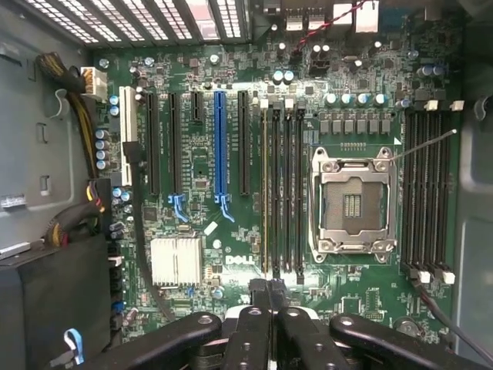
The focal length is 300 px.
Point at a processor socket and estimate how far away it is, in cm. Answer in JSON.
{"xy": [353, 190], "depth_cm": 26.5}
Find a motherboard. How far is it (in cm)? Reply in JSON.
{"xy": [274, 138], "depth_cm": 26.6}
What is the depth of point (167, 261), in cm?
27.1
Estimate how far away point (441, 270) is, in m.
0.252
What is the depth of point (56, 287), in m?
0.196
